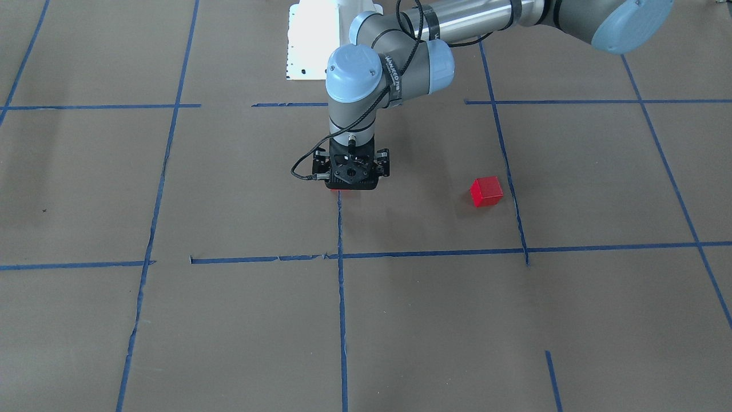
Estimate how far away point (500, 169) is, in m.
0.939
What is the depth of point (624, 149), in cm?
97.8
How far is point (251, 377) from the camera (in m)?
0.735
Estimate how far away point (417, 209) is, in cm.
88.7
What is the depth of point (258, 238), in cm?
84.3
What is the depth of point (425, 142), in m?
0.964
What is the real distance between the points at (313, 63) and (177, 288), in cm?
63.4
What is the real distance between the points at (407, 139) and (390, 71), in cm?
41.3
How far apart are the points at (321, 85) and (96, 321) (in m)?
0.718
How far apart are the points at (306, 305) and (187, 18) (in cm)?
86.5
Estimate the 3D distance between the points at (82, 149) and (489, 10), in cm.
93.1
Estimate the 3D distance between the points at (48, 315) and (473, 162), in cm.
94.1
